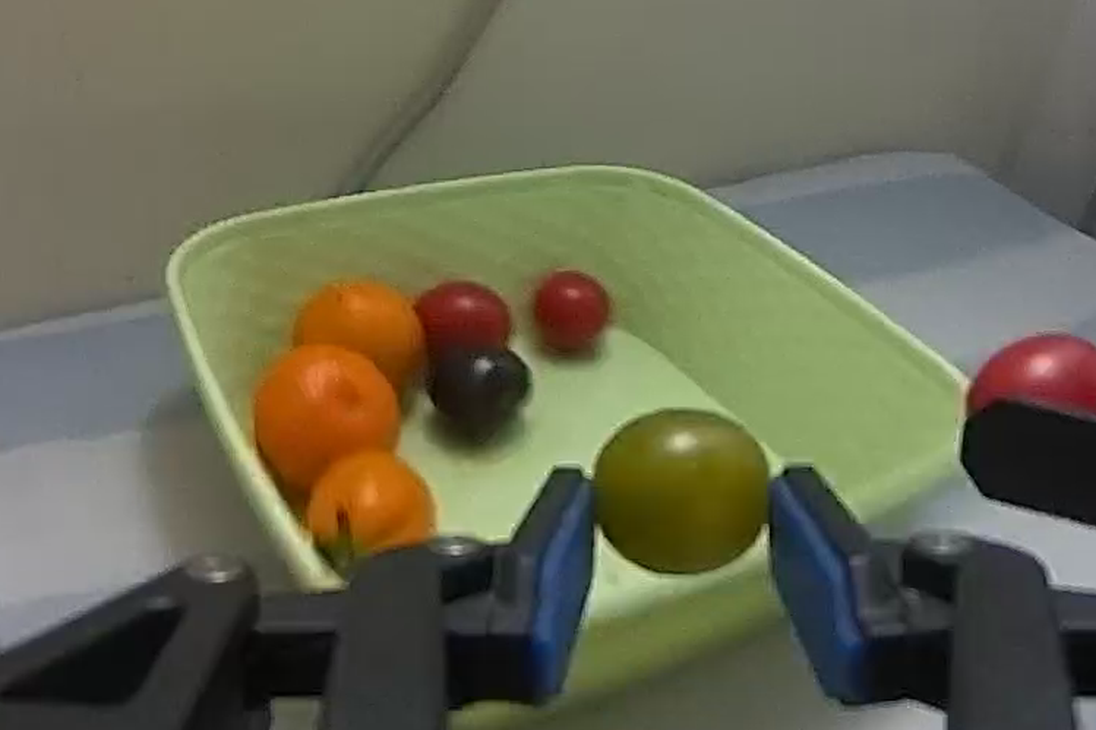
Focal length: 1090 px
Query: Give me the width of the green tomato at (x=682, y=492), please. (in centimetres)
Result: 2.3 centimetres
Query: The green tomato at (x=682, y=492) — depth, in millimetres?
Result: 139 millimetres
